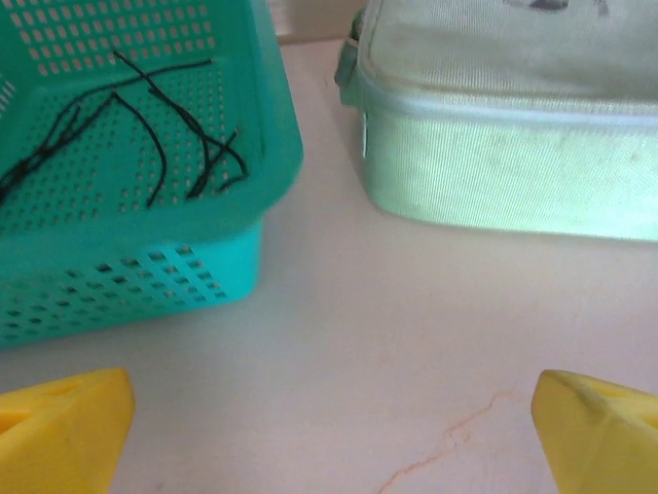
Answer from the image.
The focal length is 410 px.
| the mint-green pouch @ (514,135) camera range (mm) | 188 |
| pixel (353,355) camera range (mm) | 203 |
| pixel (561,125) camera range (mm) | 179 |
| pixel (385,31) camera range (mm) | 227 |
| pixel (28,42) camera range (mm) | 359 |
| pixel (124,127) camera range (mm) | 334 |
